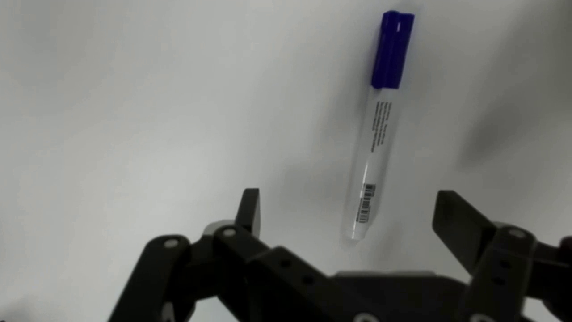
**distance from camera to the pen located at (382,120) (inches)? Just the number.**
7

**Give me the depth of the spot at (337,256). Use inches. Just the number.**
9

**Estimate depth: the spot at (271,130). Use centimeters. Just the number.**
21

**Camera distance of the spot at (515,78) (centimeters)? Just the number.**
18

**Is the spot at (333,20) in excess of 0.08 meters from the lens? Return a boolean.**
True

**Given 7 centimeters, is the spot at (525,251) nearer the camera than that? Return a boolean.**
False

